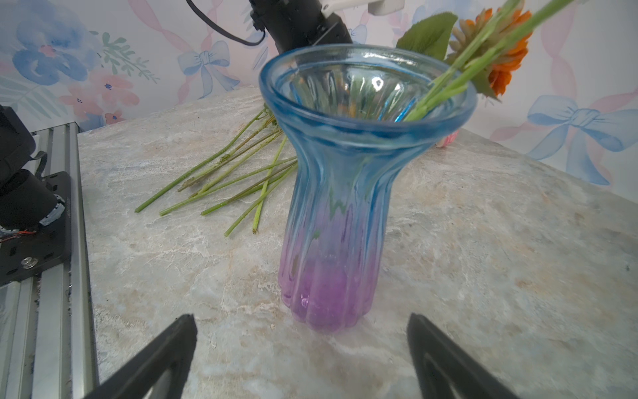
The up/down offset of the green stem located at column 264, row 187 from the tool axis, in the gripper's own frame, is 2.6 in down.
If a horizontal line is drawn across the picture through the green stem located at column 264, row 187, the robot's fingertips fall below it.
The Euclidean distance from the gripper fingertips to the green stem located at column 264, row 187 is 11.7 in.
